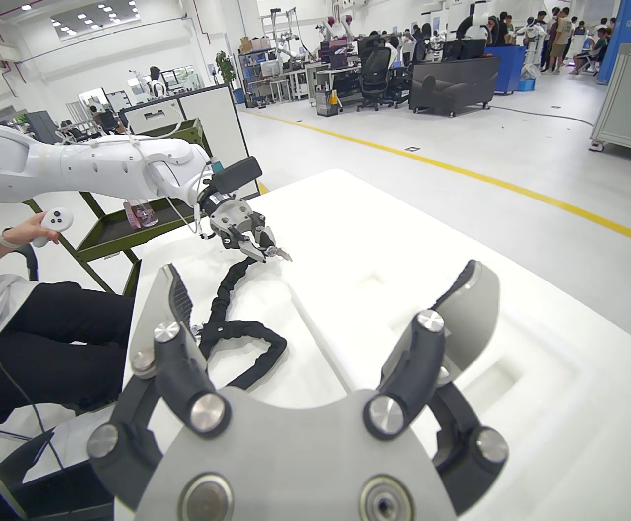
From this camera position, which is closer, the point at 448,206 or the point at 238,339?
the point at 238,339

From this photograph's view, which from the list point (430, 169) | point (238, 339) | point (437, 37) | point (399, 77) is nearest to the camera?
point (238, 339)

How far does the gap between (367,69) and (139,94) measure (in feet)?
15.999

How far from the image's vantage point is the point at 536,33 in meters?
3.212

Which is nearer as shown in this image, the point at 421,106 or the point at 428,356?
the point at 428,356

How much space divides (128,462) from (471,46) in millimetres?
3917

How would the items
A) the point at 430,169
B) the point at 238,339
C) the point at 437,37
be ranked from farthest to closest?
the point at 437,37, the point at 430,169, the point at 238,339

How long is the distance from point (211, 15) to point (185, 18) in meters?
0.541

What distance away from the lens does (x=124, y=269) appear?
150.5 centimetres

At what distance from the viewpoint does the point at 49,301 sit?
57.4 cm

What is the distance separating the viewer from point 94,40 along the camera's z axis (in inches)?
153.09

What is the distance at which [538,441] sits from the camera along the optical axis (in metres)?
0.186

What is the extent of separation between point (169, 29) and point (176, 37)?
0.180 meters

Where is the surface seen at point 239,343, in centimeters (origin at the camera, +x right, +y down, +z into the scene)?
(-11.4, 12.2, 34.6)

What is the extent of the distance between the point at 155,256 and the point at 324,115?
164.52 inches

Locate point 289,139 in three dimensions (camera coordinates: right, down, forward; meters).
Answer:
(-0.381, -1.682, 3.208)

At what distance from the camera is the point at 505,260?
378 millimetres

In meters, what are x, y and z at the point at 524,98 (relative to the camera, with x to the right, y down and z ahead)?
(2.965, -2.286, 3.099)

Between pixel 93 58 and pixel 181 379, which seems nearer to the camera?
pixel 181 379

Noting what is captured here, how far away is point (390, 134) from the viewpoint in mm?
2745

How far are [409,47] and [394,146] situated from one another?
7.818 feet

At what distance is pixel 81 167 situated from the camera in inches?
13.06

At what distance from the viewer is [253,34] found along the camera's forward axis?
15.920 ft
